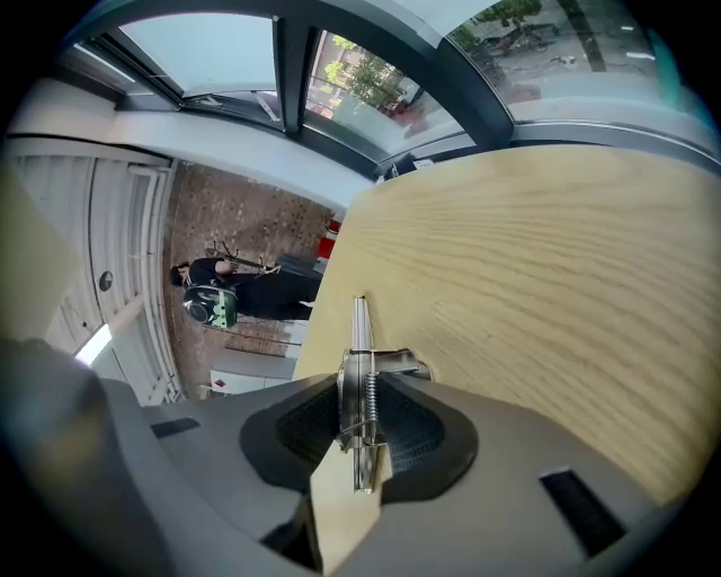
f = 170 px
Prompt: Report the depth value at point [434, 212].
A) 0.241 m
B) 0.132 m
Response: B)

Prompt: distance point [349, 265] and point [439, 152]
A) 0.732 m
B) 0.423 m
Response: A)

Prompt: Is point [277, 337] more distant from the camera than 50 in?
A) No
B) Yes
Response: B)

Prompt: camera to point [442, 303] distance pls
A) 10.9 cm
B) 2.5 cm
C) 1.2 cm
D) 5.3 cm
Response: A)

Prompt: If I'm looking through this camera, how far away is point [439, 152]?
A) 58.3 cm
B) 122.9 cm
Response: A)

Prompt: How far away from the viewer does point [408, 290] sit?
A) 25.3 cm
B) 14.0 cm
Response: B)

